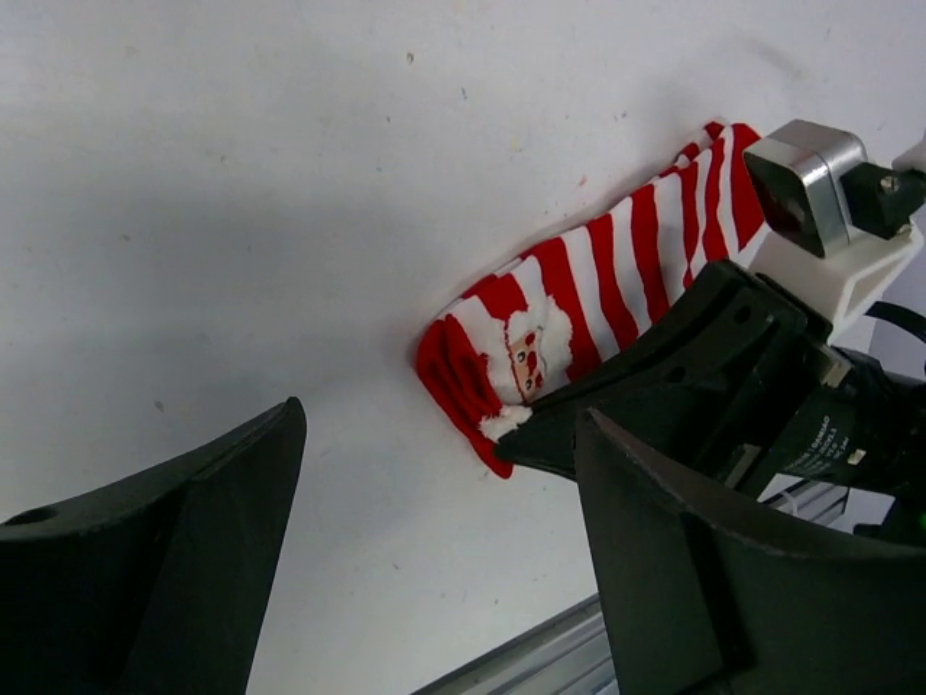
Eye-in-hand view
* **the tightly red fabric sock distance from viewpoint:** 272 millimeters
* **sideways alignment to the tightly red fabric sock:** Right: 62 millimeters
